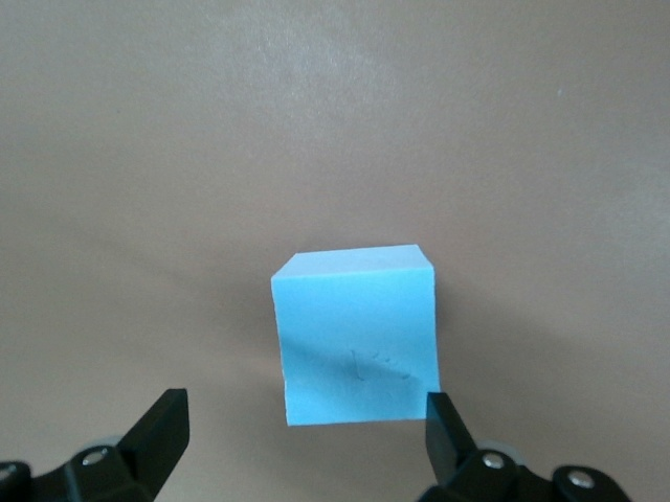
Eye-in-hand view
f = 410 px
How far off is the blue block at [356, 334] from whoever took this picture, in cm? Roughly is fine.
Roughly 15 centimetres.
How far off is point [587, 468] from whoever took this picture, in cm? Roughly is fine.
Depth: 10 centimetres.
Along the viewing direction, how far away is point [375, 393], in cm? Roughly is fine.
The camera is 15 centimetres from point [375, 393].
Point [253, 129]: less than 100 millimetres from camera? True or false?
false
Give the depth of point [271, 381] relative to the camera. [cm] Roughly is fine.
Around 22 centimetres.
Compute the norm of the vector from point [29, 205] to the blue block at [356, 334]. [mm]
Around 189 millimetres.
